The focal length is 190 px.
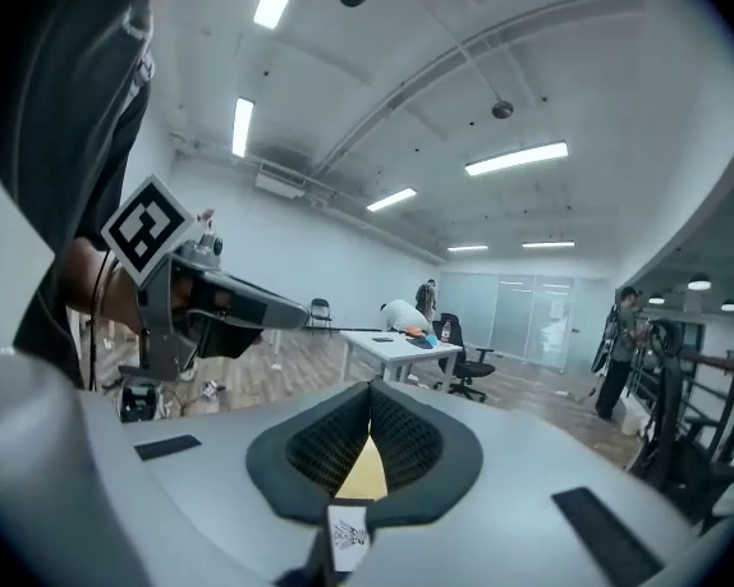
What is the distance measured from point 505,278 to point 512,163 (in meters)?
4.382

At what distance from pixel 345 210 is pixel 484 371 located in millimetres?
4229

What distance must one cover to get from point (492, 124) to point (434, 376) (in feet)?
12.857

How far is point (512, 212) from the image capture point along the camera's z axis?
3988 mm

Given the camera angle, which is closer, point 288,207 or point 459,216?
point 288,207

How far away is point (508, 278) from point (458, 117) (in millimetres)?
4727

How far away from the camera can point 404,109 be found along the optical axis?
201.5 centimetres

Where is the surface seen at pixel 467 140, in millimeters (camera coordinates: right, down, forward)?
(1576, -2407, 2316)

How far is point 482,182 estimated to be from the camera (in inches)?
127.66

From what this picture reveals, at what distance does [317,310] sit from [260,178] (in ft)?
10.491

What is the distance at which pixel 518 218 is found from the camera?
4154 mm

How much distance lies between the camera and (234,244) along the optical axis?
359.9 cm

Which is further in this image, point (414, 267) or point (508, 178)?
point (414, 267)

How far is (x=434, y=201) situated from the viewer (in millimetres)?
4510

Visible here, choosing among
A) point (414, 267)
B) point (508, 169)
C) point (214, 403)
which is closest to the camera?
point (214, 403)

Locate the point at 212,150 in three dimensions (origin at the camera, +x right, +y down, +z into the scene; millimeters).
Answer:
(-3179, -2879, 2744)

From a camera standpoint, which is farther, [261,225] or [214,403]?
[261,225]

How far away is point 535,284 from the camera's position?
14.306 feet

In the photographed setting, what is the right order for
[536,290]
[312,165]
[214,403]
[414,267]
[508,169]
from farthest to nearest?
1. [414,267]
2. [536,290]
3. [312,165]
4. [508,169]
5. [214,403]

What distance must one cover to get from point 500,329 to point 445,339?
4837 millimetres

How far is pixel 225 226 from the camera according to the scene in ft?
11.299

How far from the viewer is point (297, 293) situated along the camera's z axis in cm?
445.9

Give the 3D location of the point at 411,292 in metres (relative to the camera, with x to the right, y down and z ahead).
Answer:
(1.494, -0.039, 6.437)
